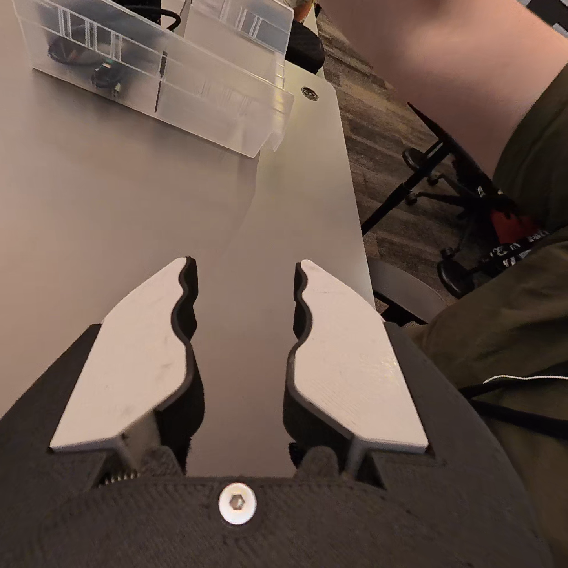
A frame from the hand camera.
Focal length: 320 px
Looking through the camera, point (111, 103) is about 13.5 inches away.
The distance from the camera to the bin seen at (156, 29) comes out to 11.0 inches.
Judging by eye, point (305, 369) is 3.1 inches from the camera.
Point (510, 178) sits 13.3 inches from the camera.
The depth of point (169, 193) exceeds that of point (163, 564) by 11.2 inches.
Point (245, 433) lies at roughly 10.1 inches from the camera.
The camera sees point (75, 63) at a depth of 12.0 inches.
